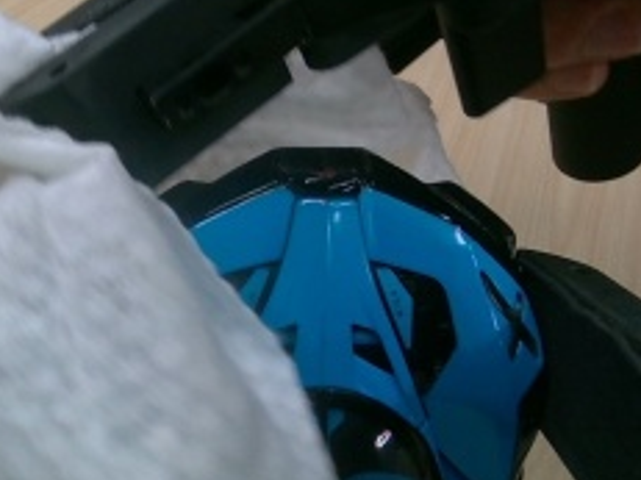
How far back from the lens is the blue-and-black goggles at column 392, row 337 in metres?

The camera is 0.090 m from the blue-and-black goggles at column 392, row 337.

Check whether the distance from the camera to pixel column 178, row 378 is below 0.2 m. (yes/no)

Yes

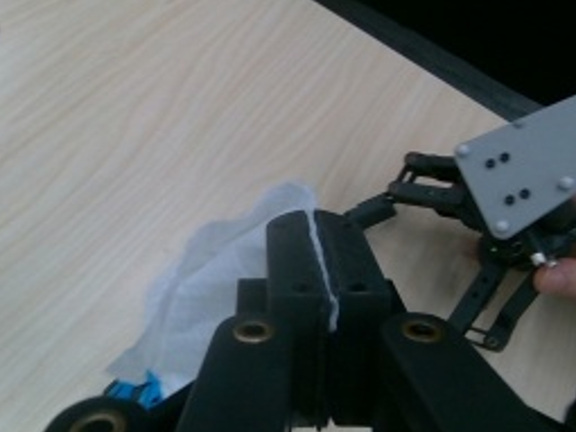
How far back from the lens is the blue car at column 127, row 385 in metres?

The camera is 0.251 m from the blue car at column 127, row 385.

Check whether the distance from the camera to pixel column 127, row 157 is below 0.16 m. (yes/no)

No

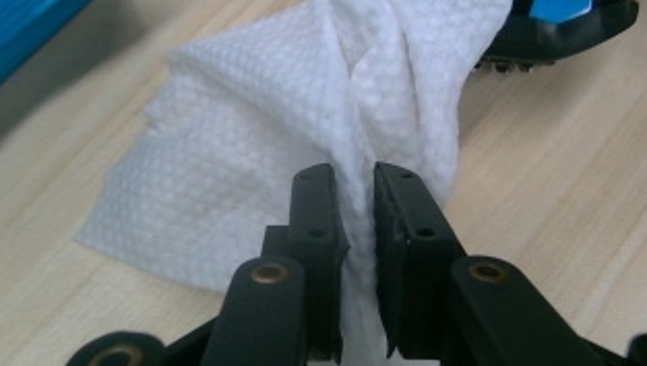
How far back from the lens is the white textured wipe at column 327, row 102 in metres?

The camera is 0.088 m from the white textured wipe at column 327, row 102.

Check whether the distance from the camera to pixel column 466, row 112 is below 0.19 m. (yes/no)

Yes

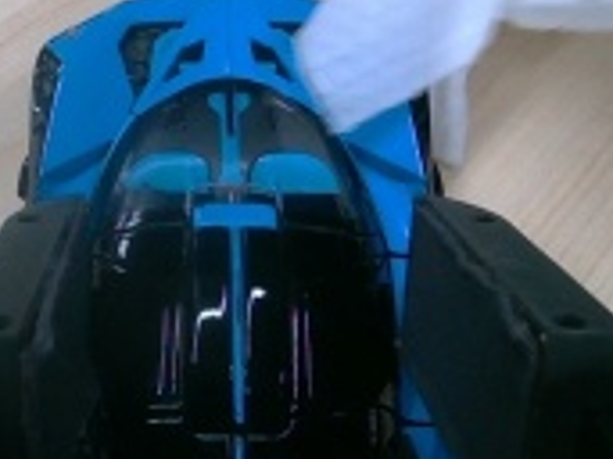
How far back from the lens is pixel column 510, row 227 in metres?

The camera is 0.088 m from pixel column 510, row 227.

Check whether the distance from the camera to pixel column 360, row 385 is below 0.23 m. (yes/no)

Yes

